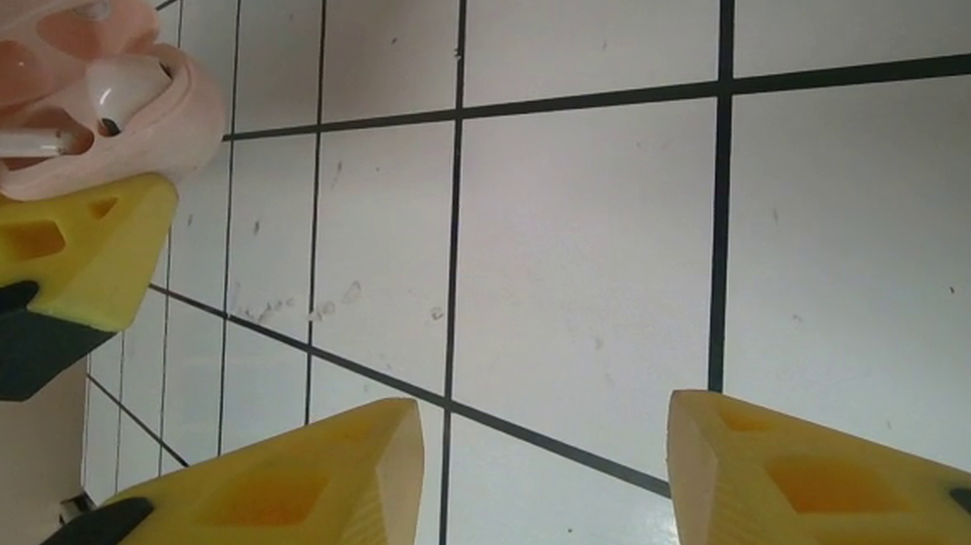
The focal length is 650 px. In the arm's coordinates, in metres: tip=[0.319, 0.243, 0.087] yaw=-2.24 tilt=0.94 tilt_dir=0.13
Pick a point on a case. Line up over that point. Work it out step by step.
Case: pixel (157, 126)
Where the gripper would land: (776, 371)
Gap right in the picture: about -0.087 m
Gap up in the picture: about 0.056 m
Picture right, in the arm's axes = (cos(yaw), sin(yaw)) = (cos(-2.24), sin(-2.24)) = (-0.620, -0.784)
Picture up, in the arm's axes = (-sin(yaw), cos(yaw)) = (0.784, -0.620)
Move = gap right * picture right + gap up * picture up = -0.087 * (-0.620, -0.784) + 0.056 * (0.784, -0.620) = (0.098, 0.033) m
New position = tip + move = (0.319, 0.243) + (0.098, 0.033) = (0.417, 0.276) m
Distance to move = sqrt(0.098^2 + 0.033^2) = 0.103 m
Lined up already (within 0.02 m)? 0.103 >= 0.02, so no
